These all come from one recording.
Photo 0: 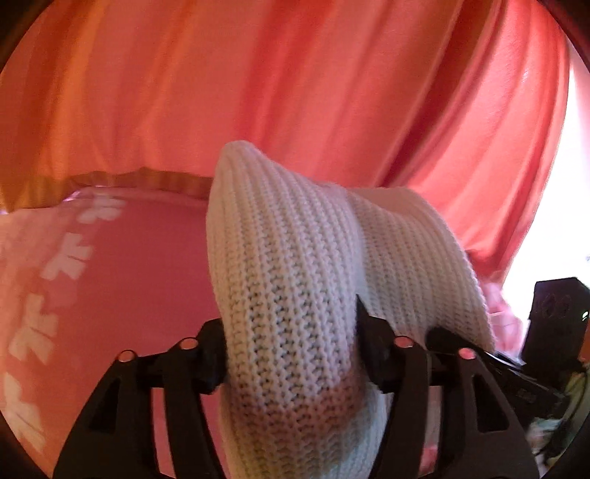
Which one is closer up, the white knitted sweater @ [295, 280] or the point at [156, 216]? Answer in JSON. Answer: {"estimate": "white knitted sweater @ [295, 280]"}
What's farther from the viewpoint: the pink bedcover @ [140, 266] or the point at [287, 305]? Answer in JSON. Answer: {"estimate": "pink bedcover @ [140, 266]"}
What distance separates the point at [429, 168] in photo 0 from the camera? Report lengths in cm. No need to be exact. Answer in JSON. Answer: {"estimate_cm": 48}
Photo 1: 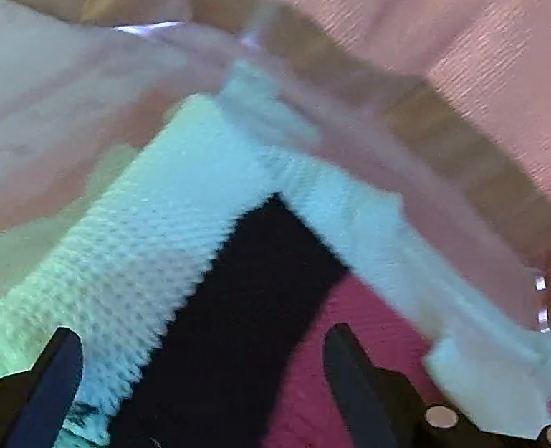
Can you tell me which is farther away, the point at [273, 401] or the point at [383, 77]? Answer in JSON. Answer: {"estimate": "point at [383, 77]"}
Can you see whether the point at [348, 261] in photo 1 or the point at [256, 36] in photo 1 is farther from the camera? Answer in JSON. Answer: {"estimate": "point at [256, 36] in photo 1"}
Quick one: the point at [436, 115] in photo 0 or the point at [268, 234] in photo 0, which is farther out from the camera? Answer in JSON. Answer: {"estimate": "point at [436, 115] in photo 0"}
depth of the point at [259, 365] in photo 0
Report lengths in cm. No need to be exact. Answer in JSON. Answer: {"estimate_cm": 8}
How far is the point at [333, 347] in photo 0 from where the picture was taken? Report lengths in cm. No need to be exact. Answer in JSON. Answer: {"estimate_cm": 9}
